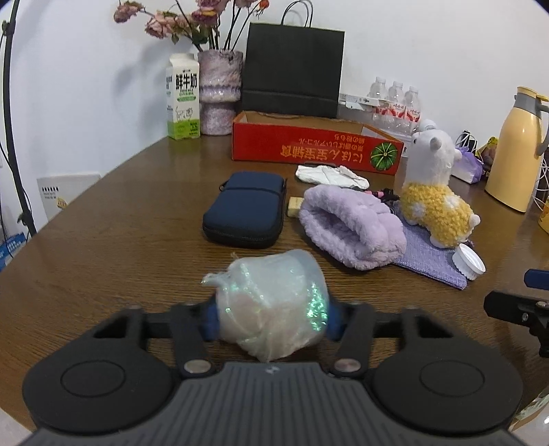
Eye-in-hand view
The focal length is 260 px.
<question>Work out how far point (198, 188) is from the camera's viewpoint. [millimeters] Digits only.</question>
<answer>335</answer>
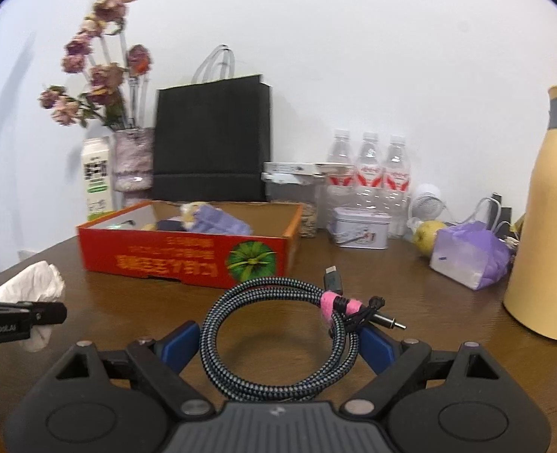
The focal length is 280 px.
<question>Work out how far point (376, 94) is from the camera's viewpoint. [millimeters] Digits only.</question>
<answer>556</answer>
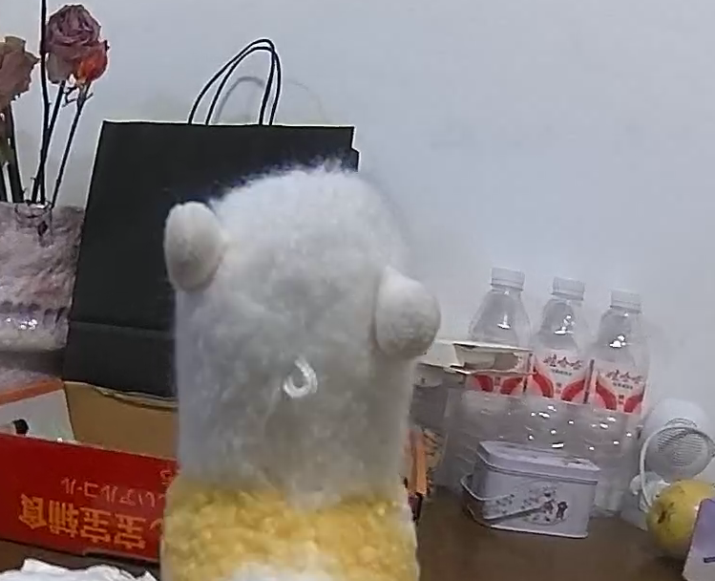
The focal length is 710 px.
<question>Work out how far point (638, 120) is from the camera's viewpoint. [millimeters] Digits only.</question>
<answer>712</answer>
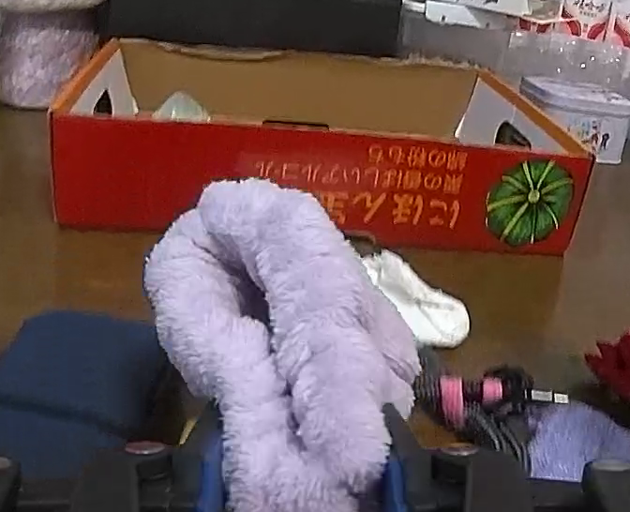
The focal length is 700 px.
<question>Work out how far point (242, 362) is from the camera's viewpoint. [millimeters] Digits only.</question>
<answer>138</answer>
